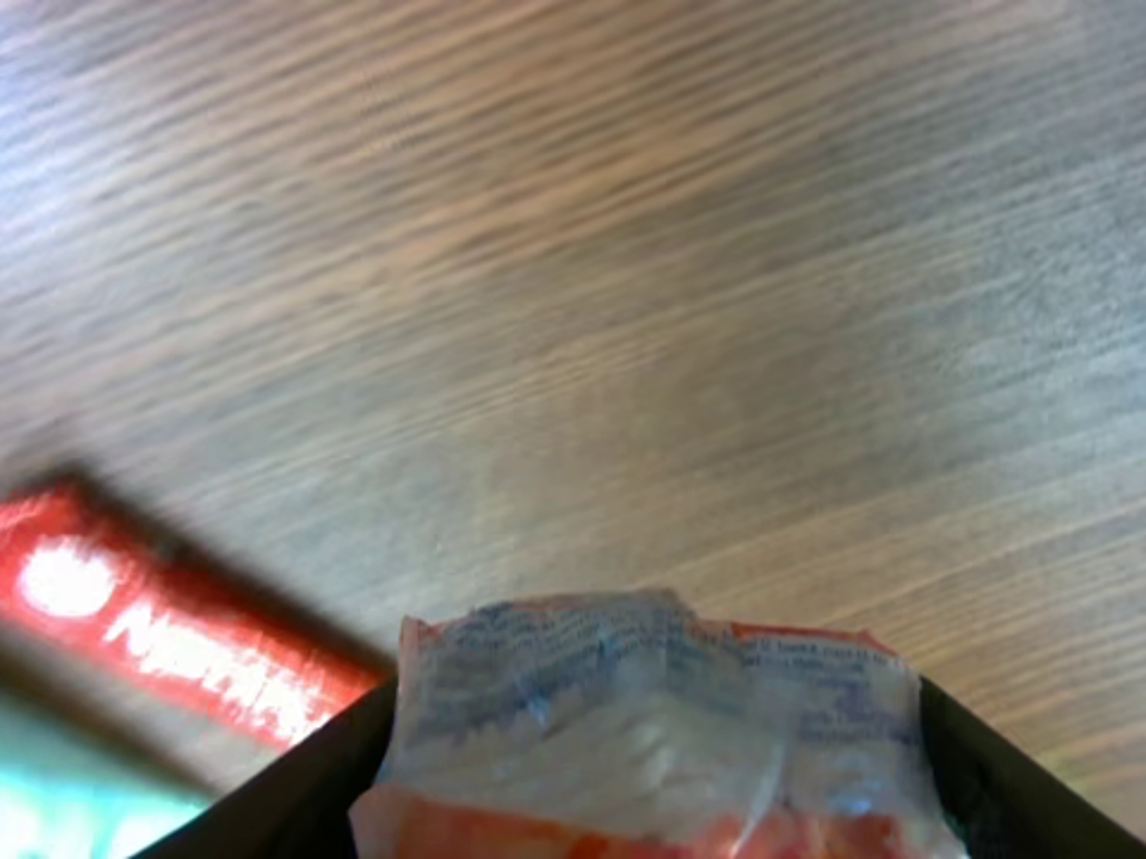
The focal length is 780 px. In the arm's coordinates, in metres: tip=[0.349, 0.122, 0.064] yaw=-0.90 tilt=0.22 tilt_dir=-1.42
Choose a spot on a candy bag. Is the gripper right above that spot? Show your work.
Candy bag: pixel (626, 728)
Spot straight below the gripper: (590, 406)
Gap right in the picture ≈ -0.006 m, ignoring height (the point only appears right of the landing spot because of the viewpoint)
Gap up in the picture ≈ 0.020 m, ignoring height (the point only appears below the landing spot because of the viewpoint)
Picture right, in the arm's axes = (cos(yaw), sin(yaw)) = (cos(-0.90), sin(-0.90)) = (0.622, -0.783)
Picture up, in the arm's axes = (-sin(yaw), cos(yaw)) = (0.783, 0.622)
Move = gap right × picture right + gap up × picture up = -0.006 × (0.622, -0.783) + 0.020 × (0.783, 0.622) = (0.012, 0.017) m
New position = tip + move = (0.349, 0.122) + (0.012, 0.017) = (0.361, 0.139) m
Distance to move = √(0.012² + 0.017²) = 0.021 m
Lined up (within 0.02 m)? 0.021 ≥ 0.02, so no
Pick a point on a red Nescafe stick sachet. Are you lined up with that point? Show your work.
Red Nescafe stick sachet: pixel (53, 569)
Spot straight below the gripper: (590, 406)
Gap right in the picture ≈ -0.107 m
Gap up in the picture ≈ -0.022 m
Picture right, in the arm's axes = (cos(yaw), sin(yaw)) = (cos(-0.90), sin(-0.90)) = (0.622, -0.783)
Picture up, in the arm's axes = (-sin(yaw), cos(yaw)) = (0.783, 0.622)
Move = gap right × picture right + gap up × picture up = -0.107 × (0.622, -0.783) + (-0.022) × (0.783, 0.622) = (-0.084, 0.070) m
New position = tip + move = (0.349, 0.122) + (-0.084, 0.070) = (0.265, 0.192) m
Distance to move = √((-0.084)² + 0.070²) = 0.109 m
Lined up (within 0.02 m)? 0.109 ≥ 0.02, so no
